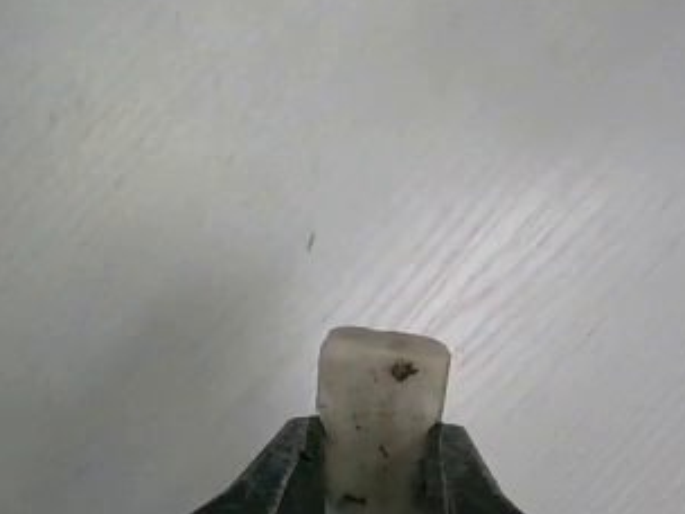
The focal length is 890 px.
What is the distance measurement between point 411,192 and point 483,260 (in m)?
0.024

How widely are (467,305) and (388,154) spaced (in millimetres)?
41

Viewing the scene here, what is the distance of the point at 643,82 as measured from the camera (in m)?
0.223

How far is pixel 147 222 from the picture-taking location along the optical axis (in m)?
0.199

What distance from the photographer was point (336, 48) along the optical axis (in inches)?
8.14

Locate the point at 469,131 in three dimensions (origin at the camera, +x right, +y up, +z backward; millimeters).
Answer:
(31, 30, -214)

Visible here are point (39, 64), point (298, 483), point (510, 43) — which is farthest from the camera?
point (510, 43)

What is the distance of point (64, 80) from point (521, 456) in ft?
0.453

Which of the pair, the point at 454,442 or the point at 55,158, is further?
the point at 55,158

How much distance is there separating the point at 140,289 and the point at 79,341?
0.056 feet

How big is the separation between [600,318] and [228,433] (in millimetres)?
98

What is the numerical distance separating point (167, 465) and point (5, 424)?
0.117ft

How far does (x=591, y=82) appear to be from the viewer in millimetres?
220

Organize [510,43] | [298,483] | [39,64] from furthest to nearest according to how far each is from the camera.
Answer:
[510,43]
[39,64]
[298,483]

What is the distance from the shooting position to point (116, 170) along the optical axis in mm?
197

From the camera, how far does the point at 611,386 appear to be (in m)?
0.225

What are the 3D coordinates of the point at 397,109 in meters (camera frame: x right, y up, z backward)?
(0.013, 0.034, -0.210)

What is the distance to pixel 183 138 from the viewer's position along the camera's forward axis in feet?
0.656

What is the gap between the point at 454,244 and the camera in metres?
0.214

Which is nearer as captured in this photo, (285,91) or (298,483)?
(298,483)

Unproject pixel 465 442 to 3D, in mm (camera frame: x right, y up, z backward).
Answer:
(18, -28, -130)

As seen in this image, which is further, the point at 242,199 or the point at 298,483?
the point at 242,199

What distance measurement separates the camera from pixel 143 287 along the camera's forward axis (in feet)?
0.653
